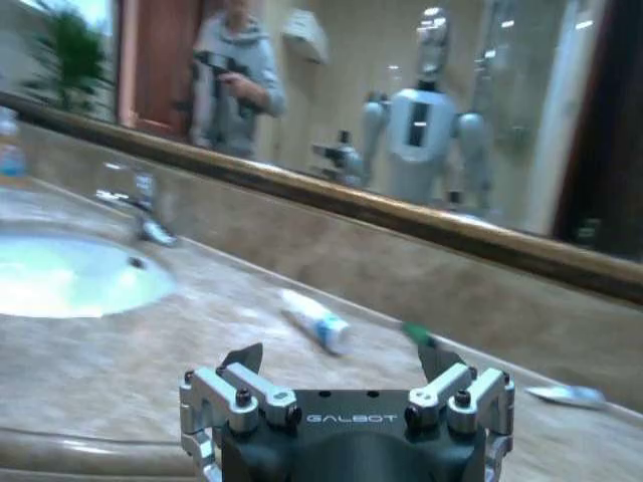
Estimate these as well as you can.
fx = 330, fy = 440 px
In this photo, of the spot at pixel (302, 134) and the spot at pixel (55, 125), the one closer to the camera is the spot at pixel (55, 125).
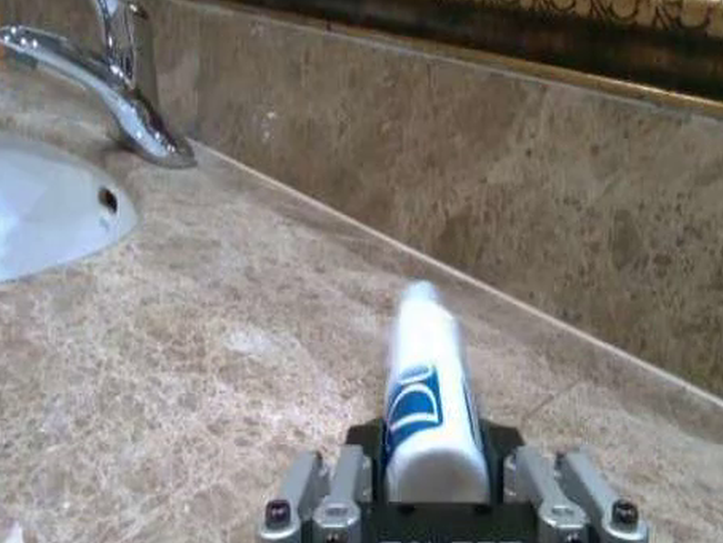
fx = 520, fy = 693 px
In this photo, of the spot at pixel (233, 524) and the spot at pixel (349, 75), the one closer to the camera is the spot at pixel (233, 524).
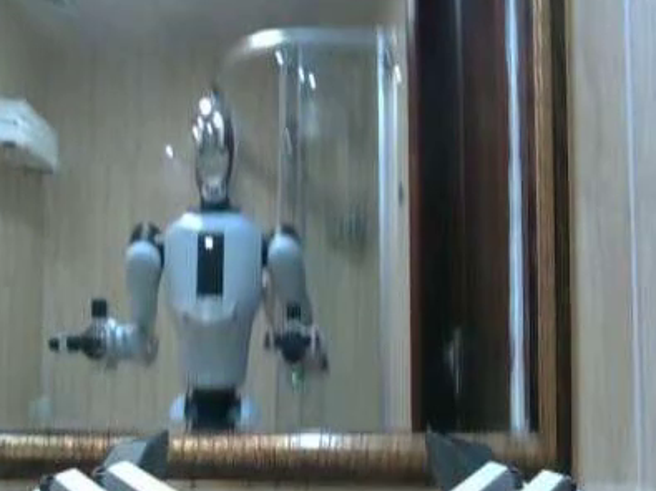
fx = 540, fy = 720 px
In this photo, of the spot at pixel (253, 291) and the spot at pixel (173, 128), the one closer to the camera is the spot at pixel (253, 291).
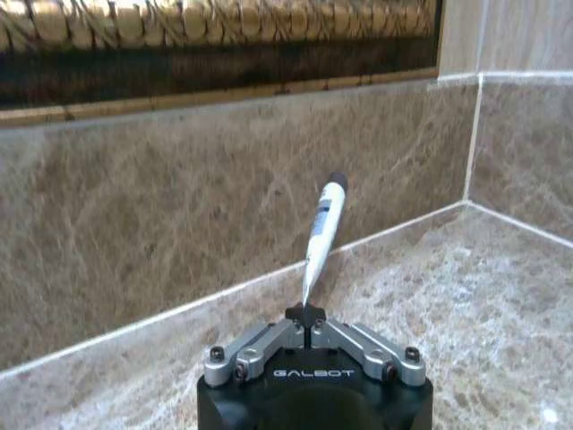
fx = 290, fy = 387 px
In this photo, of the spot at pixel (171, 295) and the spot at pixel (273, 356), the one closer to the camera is the spot at pixel (273, 356).
